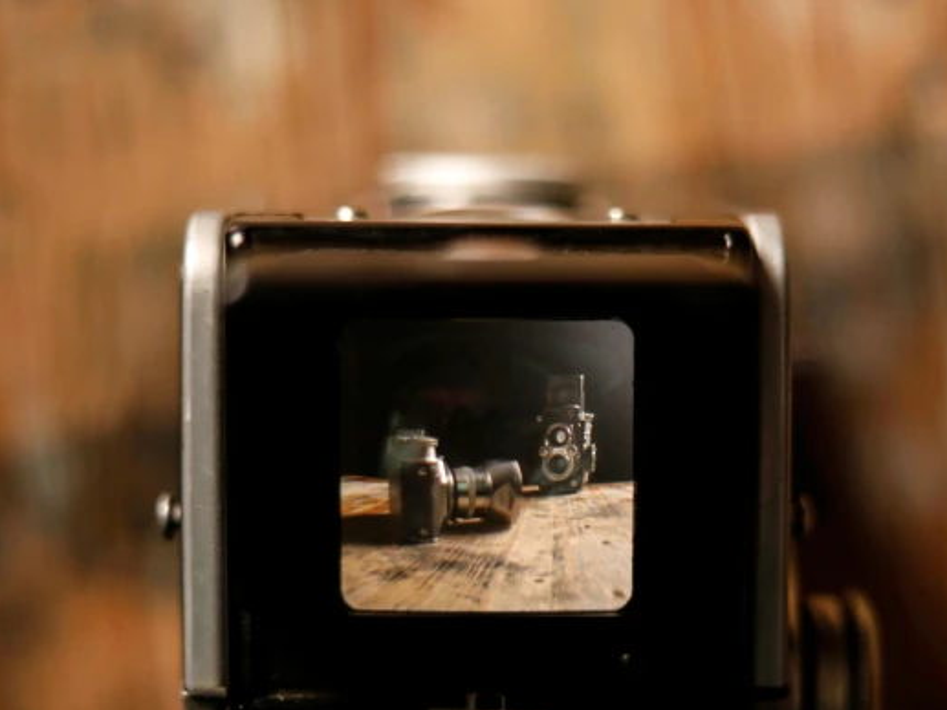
how far is the chrome trim strip at (200, 462) from the camera knob at (838, 683) in real life
From the camera knob at (838, 683) to the chrome trim strip at (200, 462) it is 89 millimetres.
What's the z-distance of the chrome trim strip at (200, 462) from the camera?
The z-distance from the camera to the chrome trim strip at (200, 462) is 236 millimetres.
Judging from the image, how far is the medium format camera at (482, 557) from point (251, 301)?
A straight line from the medium format camera at (482, 557) to point (251, 301) would be 42 millimetres long.
Looking at this photo, what's the depth of the camera knob at (838, 683)?
The distance from the camera to the camera knob at (838, 683) is 259 millimetres.
Not the pixel distance, the real one: how far is point (319, 467) from point (499, 560)?
The direct distance between point (319, 467) and point (499, 560) works out to 25 millimetres.
Tell me the distance from the viewpoint to the medium format camera at (482, 557).
The medium format camera at (482, 557) has a depth from the camera of 239 millimetres.
What's the depth to point (319, 467)?
The depth of point (319, 467) is 236 millimetres.
